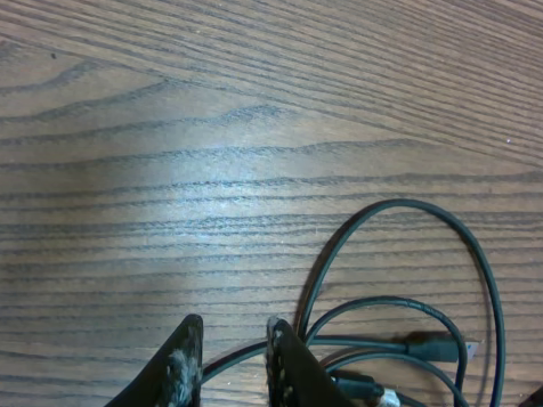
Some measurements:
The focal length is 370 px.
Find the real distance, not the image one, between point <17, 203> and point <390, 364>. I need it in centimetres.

It's about 20 centimetres.

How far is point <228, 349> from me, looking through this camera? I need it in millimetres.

Its depth is about 171 millimetres.

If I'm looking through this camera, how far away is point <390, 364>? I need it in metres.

About 0.20 metres from the camera.

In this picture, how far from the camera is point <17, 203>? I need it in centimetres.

About 14 centimetres from the camera.

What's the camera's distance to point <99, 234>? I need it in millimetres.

151 millimetres, roughly.

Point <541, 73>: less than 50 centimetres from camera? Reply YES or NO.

YES.

